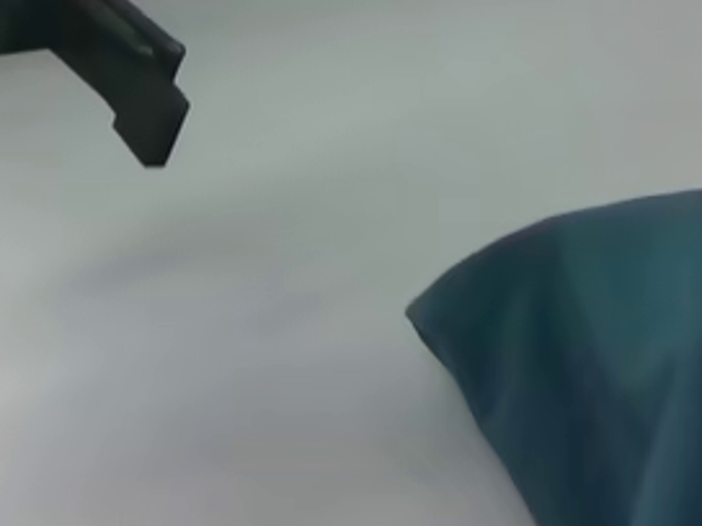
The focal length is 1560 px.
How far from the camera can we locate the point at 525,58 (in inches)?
27.14

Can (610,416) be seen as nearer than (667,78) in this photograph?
Yes

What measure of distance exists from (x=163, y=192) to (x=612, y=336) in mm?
231

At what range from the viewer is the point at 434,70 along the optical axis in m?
0.695

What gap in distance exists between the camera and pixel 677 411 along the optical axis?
1.492ft

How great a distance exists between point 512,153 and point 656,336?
15.1 cm

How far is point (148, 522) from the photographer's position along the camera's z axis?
47.0cm

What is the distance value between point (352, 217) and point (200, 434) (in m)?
0.132

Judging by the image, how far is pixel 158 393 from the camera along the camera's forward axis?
52.6cm

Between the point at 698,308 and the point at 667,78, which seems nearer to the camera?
the point at 698,308

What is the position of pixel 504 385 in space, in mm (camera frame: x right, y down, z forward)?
(46, 37, 485)

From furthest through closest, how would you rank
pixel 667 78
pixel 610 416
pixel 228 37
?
pixel 228 37 > pixel 667 78 > pixel 610 416

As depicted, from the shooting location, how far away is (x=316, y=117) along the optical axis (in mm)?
681

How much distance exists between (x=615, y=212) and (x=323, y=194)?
13.0 centimetres

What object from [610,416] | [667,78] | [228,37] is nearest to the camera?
[610,416]

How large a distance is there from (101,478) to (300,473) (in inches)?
2.56

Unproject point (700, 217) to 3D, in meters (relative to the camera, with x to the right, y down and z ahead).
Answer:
(0.115, -0.015, 0.528)

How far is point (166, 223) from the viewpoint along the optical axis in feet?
2.054

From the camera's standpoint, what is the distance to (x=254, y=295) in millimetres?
567

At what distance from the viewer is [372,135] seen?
2.153ft

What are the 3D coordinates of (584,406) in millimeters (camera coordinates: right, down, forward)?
(68, 41, 467)

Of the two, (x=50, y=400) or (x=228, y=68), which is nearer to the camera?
(x=50, y=400)

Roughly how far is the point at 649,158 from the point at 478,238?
7.6cm
